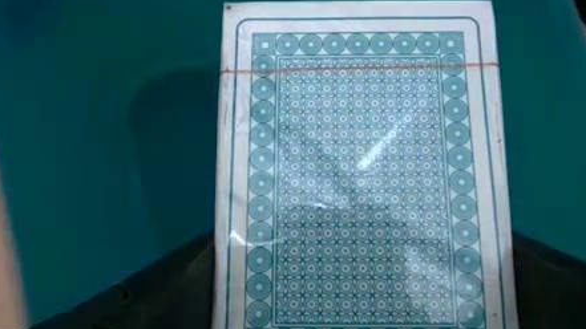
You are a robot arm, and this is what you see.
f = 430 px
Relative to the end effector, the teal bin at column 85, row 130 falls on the left.
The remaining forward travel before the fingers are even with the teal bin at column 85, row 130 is 4.6cm.
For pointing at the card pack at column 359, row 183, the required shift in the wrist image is up.
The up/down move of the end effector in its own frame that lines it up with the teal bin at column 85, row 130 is 1.7cm up.
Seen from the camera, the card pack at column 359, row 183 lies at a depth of 9.6cm.
